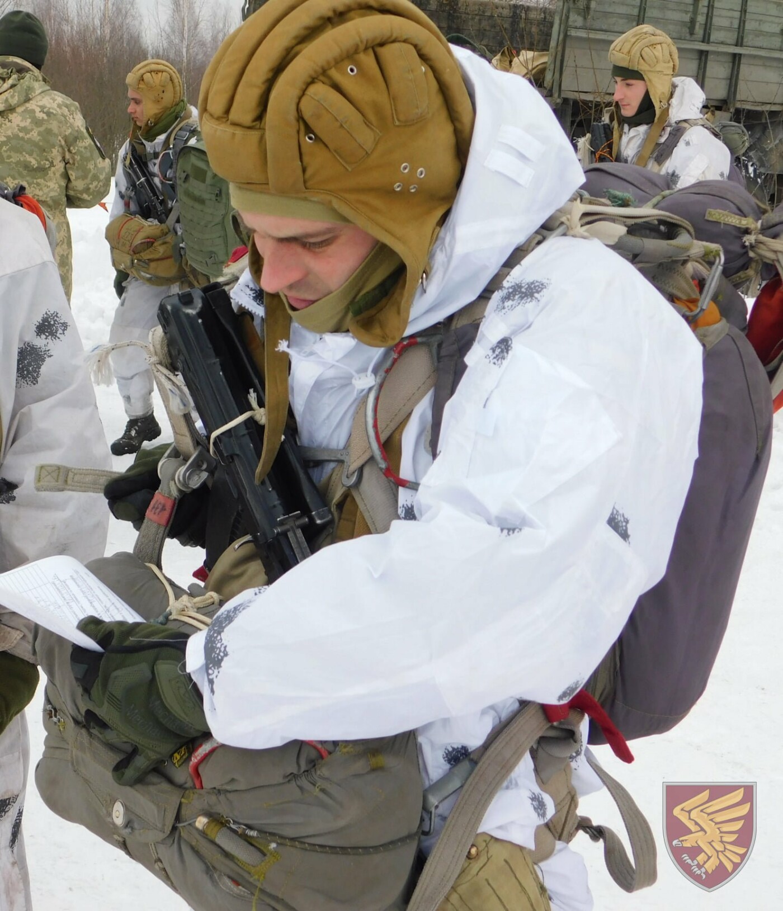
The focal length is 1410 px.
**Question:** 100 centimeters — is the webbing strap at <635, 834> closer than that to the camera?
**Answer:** no

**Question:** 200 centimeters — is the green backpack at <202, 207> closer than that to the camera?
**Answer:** no

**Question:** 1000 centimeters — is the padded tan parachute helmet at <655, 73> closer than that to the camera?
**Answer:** yes

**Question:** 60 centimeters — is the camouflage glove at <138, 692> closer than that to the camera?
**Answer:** no

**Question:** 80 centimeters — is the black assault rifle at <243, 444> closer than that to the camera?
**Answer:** no

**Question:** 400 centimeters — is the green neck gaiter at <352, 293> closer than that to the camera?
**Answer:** yes

